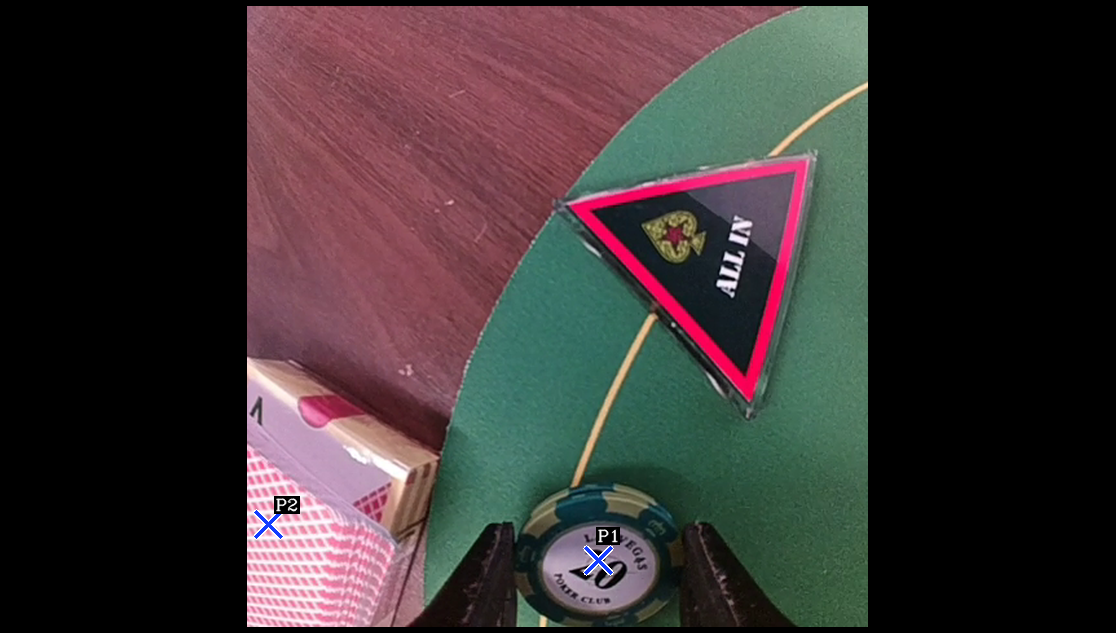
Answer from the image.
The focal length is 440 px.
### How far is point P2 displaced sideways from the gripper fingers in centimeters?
7.7 cm to the left

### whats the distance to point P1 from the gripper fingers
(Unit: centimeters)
0.3 cm

